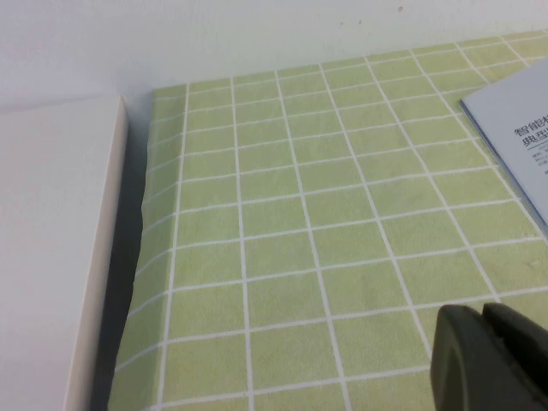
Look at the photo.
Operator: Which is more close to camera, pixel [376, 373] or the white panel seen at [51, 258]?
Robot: Pixel [376, 373].
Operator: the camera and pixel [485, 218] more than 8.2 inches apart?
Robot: Yes.
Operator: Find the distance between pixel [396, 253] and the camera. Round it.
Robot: 14 inches.
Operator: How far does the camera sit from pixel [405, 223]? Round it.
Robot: 15 inches.
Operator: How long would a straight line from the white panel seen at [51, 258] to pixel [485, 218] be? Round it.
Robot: 13 inches.
